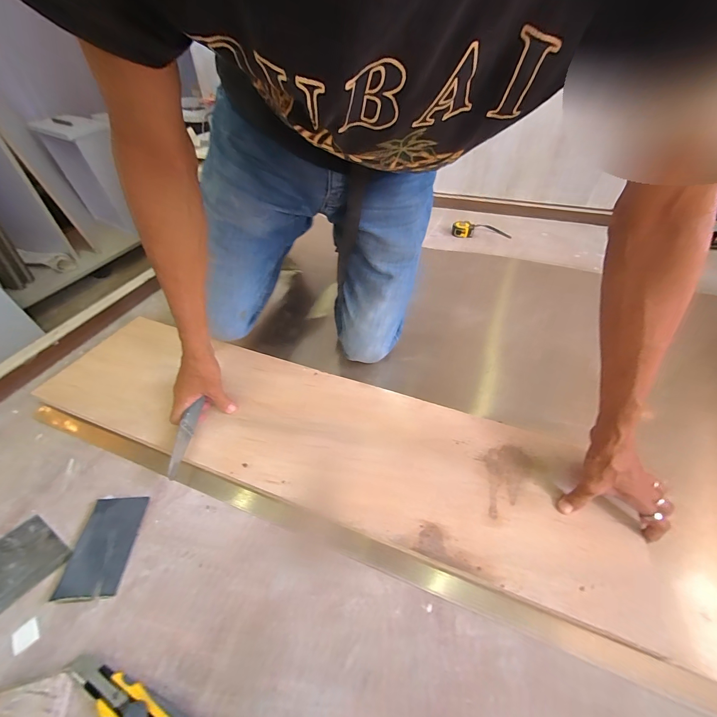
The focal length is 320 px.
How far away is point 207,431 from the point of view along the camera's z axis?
51.4 cm

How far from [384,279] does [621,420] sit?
36.5cm

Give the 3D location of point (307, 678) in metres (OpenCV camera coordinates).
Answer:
(-0.053, 0.333, 0.331)

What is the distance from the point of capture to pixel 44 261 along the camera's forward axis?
143.0 cm

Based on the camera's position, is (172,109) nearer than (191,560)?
Yes

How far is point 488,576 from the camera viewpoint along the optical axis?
1.249 feet

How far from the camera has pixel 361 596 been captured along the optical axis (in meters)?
0.379

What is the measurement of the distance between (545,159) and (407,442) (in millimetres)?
1189

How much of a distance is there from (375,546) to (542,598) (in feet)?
0.640

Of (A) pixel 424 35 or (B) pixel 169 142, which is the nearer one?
(A) pixel 424 35

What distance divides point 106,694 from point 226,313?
18.35 inches

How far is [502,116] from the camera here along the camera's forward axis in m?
0.233

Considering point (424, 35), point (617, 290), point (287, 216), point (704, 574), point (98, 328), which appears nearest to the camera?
point (424, 35)

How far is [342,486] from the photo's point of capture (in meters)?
0.462

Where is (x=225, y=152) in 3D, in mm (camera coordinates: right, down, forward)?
(-183, -282, 436)

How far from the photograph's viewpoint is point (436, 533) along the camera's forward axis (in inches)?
16.23

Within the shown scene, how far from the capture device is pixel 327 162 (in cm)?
43.2

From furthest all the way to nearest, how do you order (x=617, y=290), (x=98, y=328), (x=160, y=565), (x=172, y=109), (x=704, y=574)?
(x=704, y=574) > (x=98, y=328) > (x=160, y=565) > (x=617, y=290) > (x=172, y=109)

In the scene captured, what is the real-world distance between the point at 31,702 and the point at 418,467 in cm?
47.1

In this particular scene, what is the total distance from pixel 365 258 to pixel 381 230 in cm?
5.1

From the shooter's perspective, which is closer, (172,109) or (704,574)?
(172,109)

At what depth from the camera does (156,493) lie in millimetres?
462

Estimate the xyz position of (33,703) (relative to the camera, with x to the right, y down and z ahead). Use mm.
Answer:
(-309, 328, 302)
